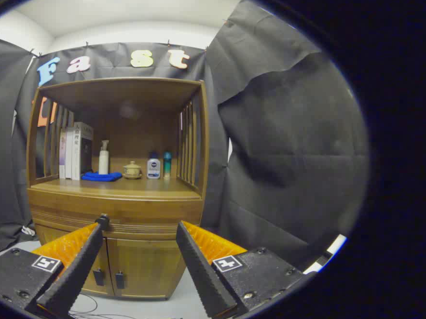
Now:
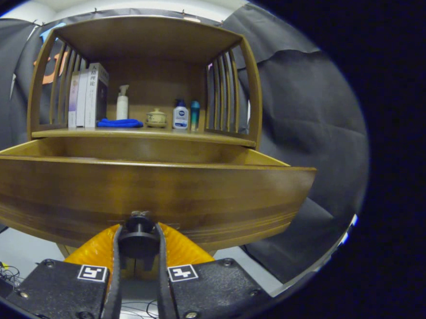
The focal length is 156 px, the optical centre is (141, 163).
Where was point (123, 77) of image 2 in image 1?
[105, 129]
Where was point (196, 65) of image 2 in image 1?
[169, 113]
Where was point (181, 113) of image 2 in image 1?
[153, 165]
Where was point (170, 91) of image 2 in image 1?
[146, 141]
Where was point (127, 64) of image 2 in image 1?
[108, 118]
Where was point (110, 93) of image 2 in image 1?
[94, 146]
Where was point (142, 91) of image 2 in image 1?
[122, 141]
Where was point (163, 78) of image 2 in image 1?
[139, 131]
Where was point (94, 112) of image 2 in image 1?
[79, 167]
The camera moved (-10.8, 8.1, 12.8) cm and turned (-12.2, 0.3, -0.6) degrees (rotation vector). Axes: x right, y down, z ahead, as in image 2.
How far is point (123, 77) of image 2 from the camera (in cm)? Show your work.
Same point in image 1: (105, 129)
Lens distortion: too large to triangulate
Depth by eye ≈ 57.2 cm
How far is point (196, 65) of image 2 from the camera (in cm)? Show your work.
Same point in image 1: (169, 113)
Lens distortion: too large to triangulate
Depth by eye ≈ 52.9 cm
